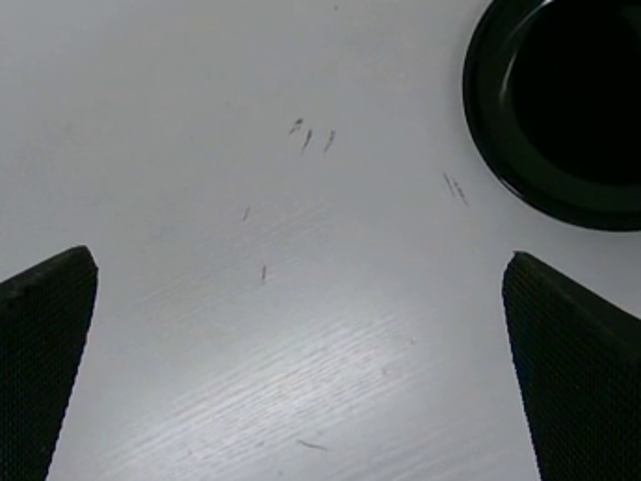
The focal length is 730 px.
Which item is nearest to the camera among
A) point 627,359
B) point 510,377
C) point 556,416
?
point 627,359

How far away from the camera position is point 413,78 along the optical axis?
1.322ft

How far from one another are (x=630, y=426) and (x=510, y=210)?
302 mm

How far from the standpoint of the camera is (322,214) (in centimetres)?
41.3

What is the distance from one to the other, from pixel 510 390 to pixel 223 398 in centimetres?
15.8

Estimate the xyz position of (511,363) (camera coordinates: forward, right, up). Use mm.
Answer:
(378, 98, -62)

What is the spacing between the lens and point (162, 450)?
430mm

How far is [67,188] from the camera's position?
462 millimetres

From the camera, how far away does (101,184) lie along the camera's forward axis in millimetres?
455

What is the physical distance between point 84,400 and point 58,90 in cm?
19.7

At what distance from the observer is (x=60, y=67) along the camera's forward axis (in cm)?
47.1

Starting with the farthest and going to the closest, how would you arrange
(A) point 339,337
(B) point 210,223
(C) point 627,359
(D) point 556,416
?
(B) point 210,223, (A) point 339,337, (D) point 556,416, (C) point 627,359

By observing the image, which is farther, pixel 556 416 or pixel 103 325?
pixel 103 325

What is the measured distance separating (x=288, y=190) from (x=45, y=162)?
0.552 ft

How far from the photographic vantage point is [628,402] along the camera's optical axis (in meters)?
0.090

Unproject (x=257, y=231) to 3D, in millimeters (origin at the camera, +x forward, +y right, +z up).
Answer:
(423, -36, 6)

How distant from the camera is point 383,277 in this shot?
1.312 feet

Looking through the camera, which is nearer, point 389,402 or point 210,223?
point 389,402

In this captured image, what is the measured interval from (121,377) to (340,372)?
0.442ft

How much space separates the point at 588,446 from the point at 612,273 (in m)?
0.284

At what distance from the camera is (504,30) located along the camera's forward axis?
374mm

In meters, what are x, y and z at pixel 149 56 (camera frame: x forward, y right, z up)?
(0.452, -0.108, 0.116)
